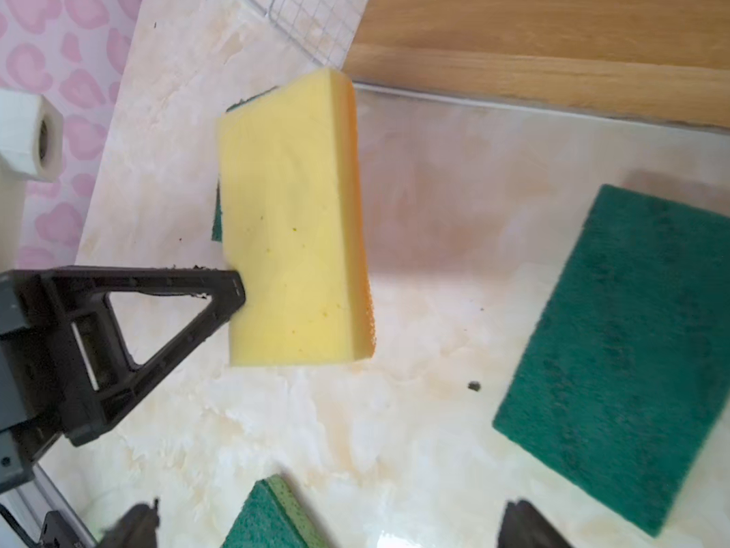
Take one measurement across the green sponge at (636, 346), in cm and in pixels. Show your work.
Actual span ≈ 11.3 cm
Edge pixels: (569, 478), (706, 211)
Span in pixels = √((706 − 569)² + (478 − 211)²) = 300 px
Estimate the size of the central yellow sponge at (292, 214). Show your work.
Actual span ≈ 11.2 cm
Edge pixels: (284, 86), (303, 363)
Span in pixels = √((303 − 284)² + (363 − 86)²) = 278 px
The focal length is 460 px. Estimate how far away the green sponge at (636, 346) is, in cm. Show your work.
Depth = focal length × actual span / span in pixels = 460 × 11.3 / 300 = 17.3 cm
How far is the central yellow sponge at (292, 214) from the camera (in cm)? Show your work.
Depth = focal length × actual span / span in pixels = 460 × 11.2 / 278 = 18.5 cm
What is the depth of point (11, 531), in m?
0.529
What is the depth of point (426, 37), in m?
0.291
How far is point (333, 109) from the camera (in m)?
0.186
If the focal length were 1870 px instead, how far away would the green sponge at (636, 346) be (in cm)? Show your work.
Depth = focal length × actual span / span in pixels = 1870 × 11.3 / 300 = 70.4 cm
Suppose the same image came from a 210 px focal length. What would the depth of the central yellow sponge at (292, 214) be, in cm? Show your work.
Depth = focal length × actual span / span in pixels = 210 × 11.2 / 278 = 8.5 cm
